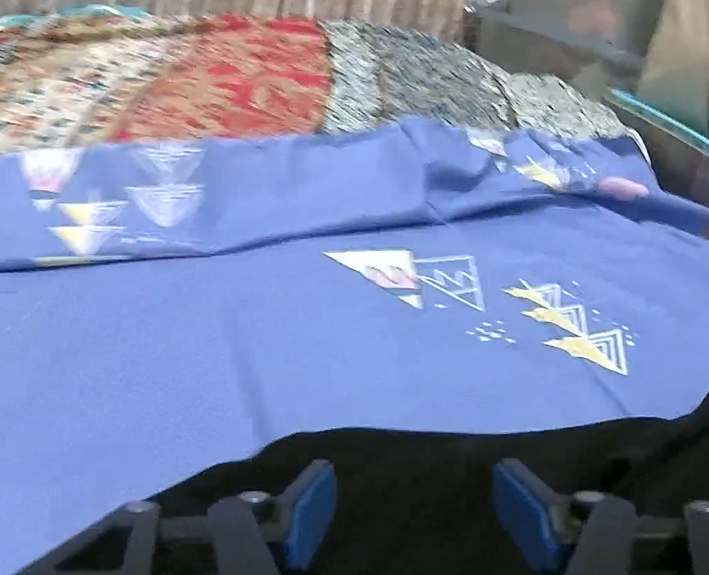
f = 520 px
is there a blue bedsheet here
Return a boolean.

true

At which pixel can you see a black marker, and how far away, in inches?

I don't see a black marker.

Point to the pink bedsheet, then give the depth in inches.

No pink bedsheet in view, so I can't say.

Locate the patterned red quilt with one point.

(x=164, y=73)

